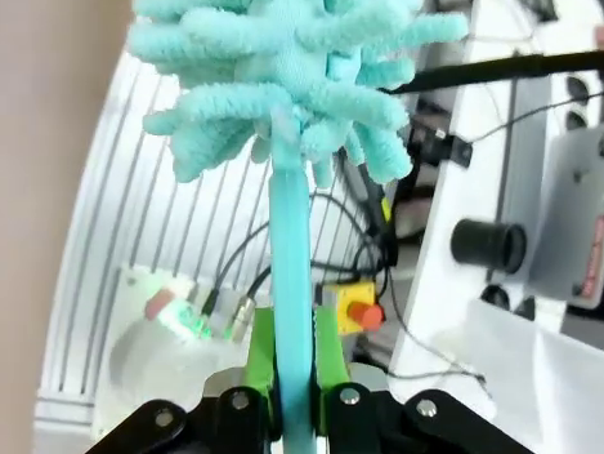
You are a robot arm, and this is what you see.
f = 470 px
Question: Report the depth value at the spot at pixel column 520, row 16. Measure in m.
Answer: 0.79

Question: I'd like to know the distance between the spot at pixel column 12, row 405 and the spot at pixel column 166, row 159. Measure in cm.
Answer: 34

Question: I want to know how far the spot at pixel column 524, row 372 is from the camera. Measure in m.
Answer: 0.54

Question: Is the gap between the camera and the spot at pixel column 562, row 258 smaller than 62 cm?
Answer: no

